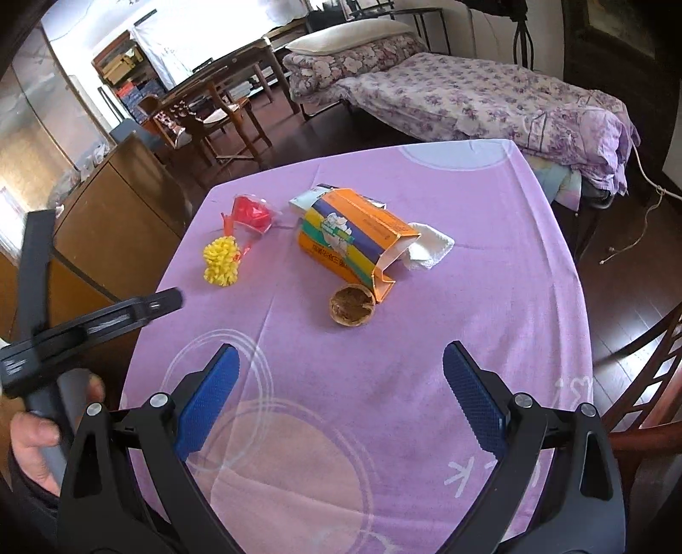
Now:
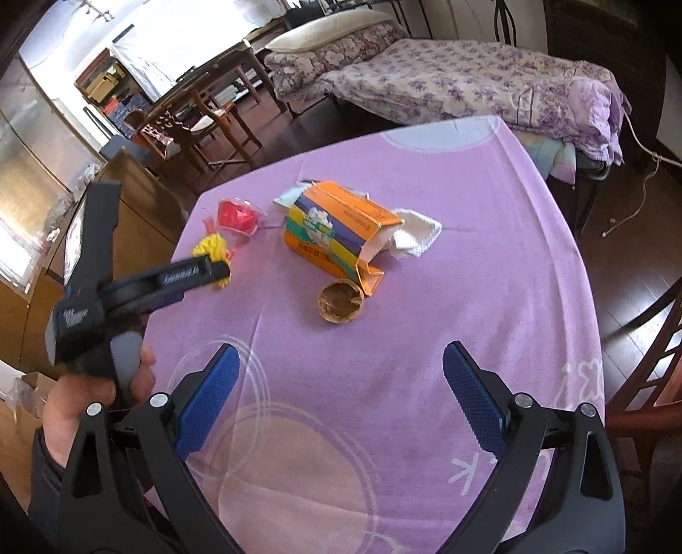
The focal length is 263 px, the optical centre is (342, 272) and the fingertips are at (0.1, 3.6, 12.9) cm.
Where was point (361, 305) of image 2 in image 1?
[372, 311]
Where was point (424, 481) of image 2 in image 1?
[420, 482]
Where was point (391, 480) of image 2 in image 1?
[389, 480]
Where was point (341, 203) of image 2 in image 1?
[360, 211]
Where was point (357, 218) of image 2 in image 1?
[377, 227]
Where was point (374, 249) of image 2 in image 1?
[391, 258]
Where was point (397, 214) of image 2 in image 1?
[414, 227]
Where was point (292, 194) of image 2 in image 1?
[309, 196]
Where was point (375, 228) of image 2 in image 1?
[394, 238]
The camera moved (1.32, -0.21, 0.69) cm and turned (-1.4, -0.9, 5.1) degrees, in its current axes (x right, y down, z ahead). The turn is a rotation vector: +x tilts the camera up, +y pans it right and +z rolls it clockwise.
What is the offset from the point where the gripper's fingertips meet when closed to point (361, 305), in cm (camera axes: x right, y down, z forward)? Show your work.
In image 1: (372, 311)
Lens distortion: small
Without the rotation = (372, 311) rotated by (1.4, 0.9, -5.1) degrees = (379, 302)
Disparity in x = 379 − 361 = 18 px
Pixels from centre = 379 − 342 = 37 px
Depth = (focal length × move right − pixels from centre × move ahead) / disparity = (263 × 1.32 − 37 × 0.69) / 18 = (347.16 − 25.53) / 18 = 321.63 / 18 = 17.9 cm
Right of the camera = (x − centre x) × depth / focal length = (361 − 342) × 17.9 / 263 = 1.3 cm
Down from the camera = (y − centre y) × depth / focal length = (305 − 272) × 17.9 / 263 = 2.2 cm
From the fingertips = (right, down, depth) − fingertips = (1.3, 2.2, 17.9) − (0.1, 3.6, 12.9) = (1.2, -1.4, 5.0) cm
Between the fingers? no
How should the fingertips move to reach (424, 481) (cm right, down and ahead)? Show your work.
In image 1: (420, 482)
Lens distortion: too large to triangulate
Depth by eye ≈ 11.2 cm
Right of the camera ≈ 4.8 cm
Down from the camera ≈ 12.3 cm
From the fingertips = (right, down, depth) − fingertips = (4.8, 12.3, 11.2) − (0.1, 3.6, 12.9) = (4.7, 8.7, -1.7) cm
Between the fingers? no
